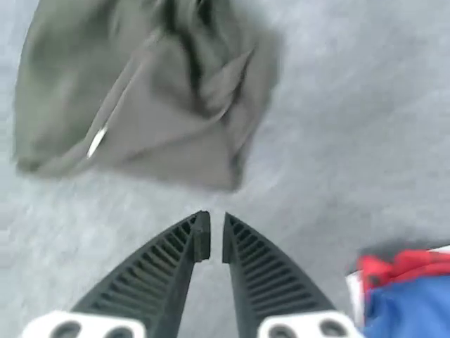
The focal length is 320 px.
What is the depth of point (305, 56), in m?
0.257
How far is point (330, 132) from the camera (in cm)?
26.6
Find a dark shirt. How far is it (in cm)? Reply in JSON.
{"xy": [141, 106], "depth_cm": 24.8}
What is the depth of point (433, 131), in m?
0.276
